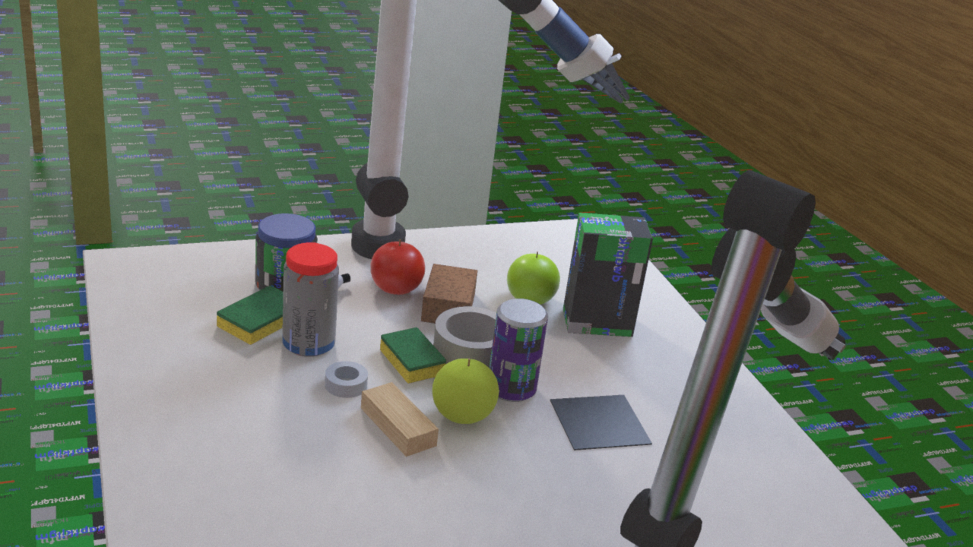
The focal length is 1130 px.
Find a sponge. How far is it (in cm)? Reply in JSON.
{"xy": [412, 354], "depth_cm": 149.7}
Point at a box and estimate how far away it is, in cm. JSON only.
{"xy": [448, 290], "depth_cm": 161.8}
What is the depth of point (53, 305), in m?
3.17
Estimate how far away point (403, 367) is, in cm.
148.3
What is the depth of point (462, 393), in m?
1.38
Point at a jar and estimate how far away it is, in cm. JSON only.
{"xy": [310, 299], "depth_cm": 146.0}
